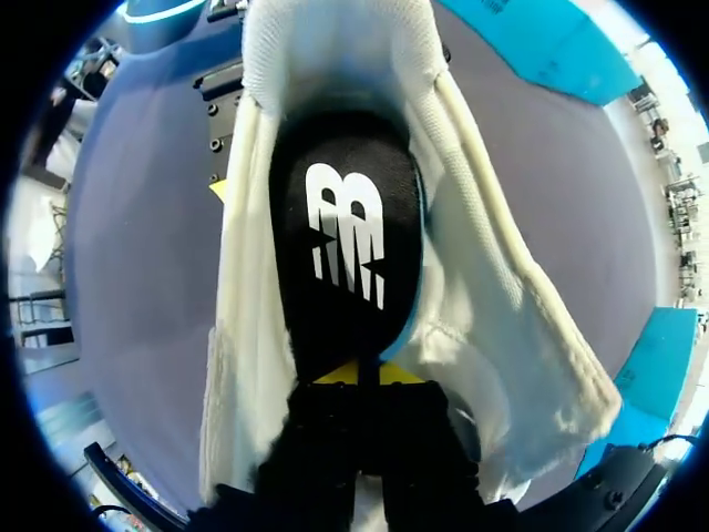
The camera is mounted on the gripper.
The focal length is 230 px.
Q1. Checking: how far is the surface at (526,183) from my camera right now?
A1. 14.5 centimeters.

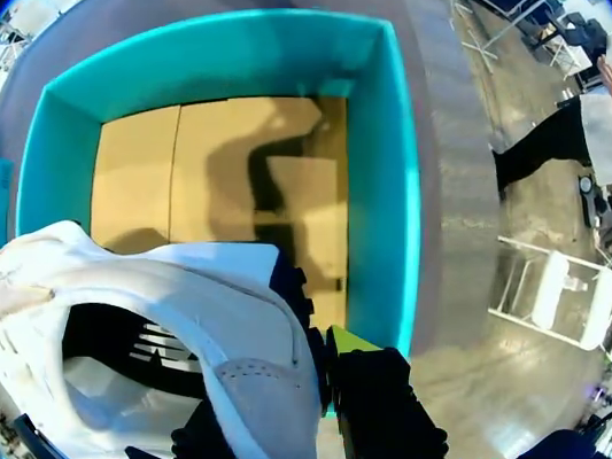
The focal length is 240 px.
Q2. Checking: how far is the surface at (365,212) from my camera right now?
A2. 21.4 centimeters.

